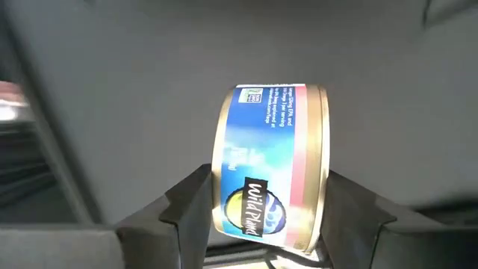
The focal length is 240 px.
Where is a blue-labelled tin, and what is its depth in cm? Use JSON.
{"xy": [269, 164], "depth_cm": 8.9}
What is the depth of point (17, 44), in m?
0.340
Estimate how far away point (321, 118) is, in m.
0.092
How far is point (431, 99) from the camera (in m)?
0.244
